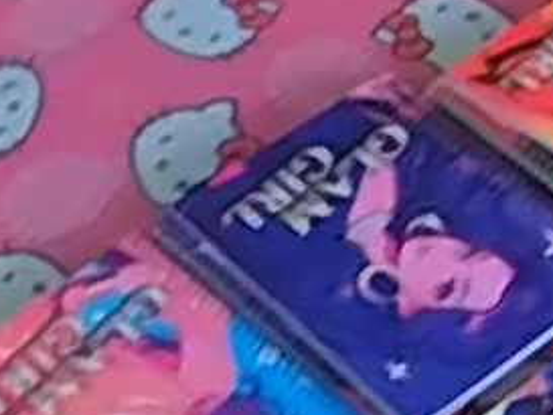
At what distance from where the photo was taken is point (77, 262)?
844mm

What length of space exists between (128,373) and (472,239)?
19.1 cm

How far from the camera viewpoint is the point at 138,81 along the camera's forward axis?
0.945m

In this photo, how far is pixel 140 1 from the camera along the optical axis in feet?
3.303

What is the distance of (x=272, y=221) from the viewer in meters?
0.819

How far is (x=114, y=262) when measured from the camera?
0.808 meters

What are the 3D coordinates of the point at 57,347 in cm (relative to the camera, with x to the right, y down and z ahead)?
(-11.0, 7.0, 77.0)

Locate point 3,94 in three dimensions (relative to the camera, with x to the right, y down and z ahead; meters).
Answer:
(-0.167, -0.069, 0.942)

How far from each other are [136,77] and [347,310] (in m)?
0.250

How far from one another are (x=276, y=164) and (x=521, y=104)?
147mm

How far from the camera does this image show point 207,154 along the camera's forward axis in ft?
2.920

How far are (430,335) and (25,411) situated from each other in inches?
7.96

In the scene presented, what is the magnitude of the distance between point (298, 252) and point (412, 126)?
106 millimetres

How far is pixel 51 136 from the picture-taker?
91.8 centimetres

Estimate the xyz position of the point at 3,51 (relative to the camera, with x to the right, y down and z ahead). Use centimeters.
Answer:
(-17.4, -9.9, 98.0)

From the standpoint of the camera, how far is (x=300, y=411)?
2.394 ft

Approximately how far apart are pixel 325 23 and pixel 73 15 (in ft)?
0.544

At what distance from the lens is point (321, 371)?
74.7 cm
